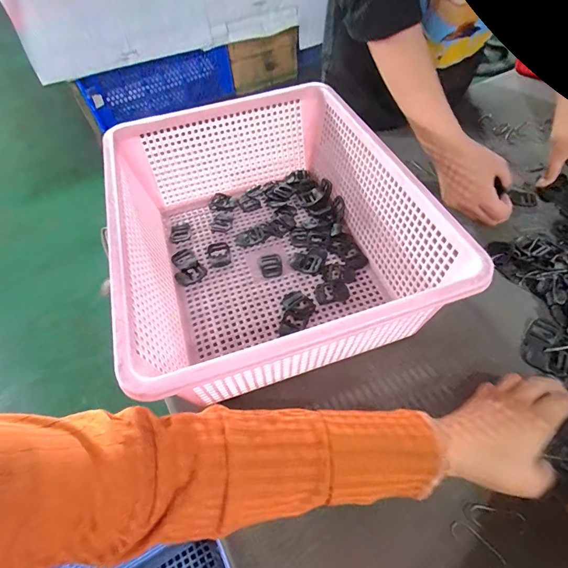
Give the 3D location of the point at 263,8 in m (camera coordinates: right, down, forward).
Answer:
(-0.127, -1.742, 2.303)

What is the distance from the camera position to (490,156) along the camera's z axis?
44.7 cm

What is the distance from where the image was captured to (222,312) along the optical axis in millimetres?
440

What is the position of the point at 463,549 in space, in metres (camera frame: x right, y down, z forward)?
(0.141, 0.209, 0.286)

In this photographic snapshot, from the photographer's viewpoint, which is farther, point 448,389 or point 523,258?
point 523,258

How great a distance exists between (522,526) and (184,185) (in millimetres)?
558

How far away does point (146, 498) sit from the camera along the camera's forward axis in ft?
0.75

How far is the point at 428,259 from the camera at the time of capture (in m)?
0.36

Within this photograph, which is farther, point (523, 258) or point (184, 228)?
point (184, 228)

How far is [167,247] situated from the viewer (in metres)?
0.51

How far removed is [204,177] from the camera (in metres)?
0.56

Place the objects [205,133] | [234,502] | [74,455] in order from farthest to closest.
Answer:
[205,133]
[234,502]
[74,455]

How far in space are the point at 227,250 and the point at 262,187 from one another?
140mm

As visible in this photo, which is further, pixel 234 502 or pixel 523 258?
pixel 523 258

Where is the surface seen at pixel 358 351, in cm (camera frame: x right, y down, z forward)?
(7.8, 7.1, 38.2)

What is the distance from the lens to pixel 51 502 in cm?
18.7

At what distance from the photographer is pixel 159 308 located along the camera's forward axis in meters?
0.37

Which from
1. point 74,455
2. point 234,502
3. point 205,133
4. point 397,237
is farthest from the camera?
point 205,133

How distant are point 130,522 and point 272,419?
0.350 ft

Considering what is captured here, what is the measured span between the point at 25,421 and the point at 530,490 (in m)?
0.35

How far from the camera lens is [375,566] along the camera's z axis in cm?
28.7

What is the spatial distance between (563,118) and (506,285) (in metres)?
0.27

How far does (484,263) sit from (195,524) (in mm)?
290
